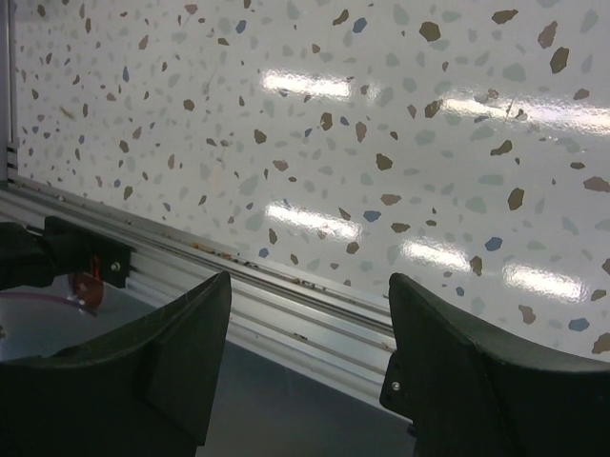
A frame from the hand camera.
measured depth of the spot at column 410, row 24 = 35.5cm.
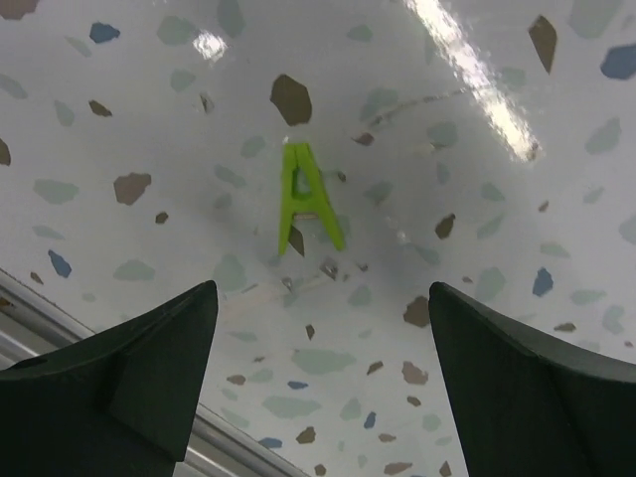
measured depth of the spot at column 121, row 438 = 8.0cm.
